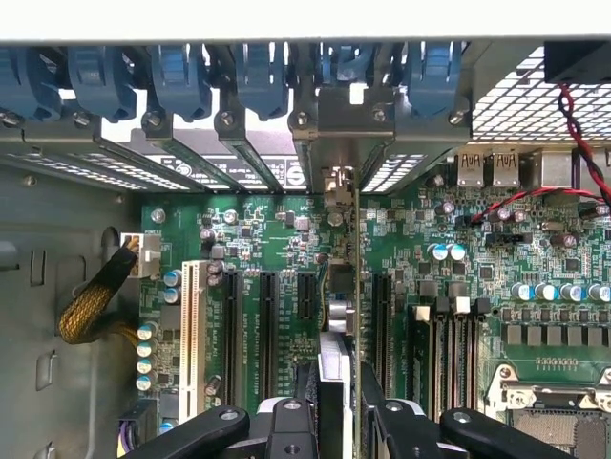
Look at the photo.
1. Identify whichever of the small metal bracket @ 334,191 and the circuit board @ 268,240 lies farther from the camera. Answer in a sentence.
In terms of distance to the camera, between the small metal bracket @ 334,191 and the circuit board @ 268,240 the larger belongs to the circuit board.
2. Judging by depth only, is the slatted slot covers @ 192,163 nearer to the viewer than pixel 478,237? True or false?
True.
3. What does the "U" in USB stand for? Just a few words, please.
It stands for Universal
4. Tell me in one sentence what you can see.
I see the inside of an open computer case with a green motherboard, a row of blue clips along the expansion slots, and my black gripper holding an upright card.
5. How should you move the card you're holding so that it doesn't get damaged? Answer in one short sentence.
I should keep it straight and level with its slot, moving it slowly without twisting or bending it.
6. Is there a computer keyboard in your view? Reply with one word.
No
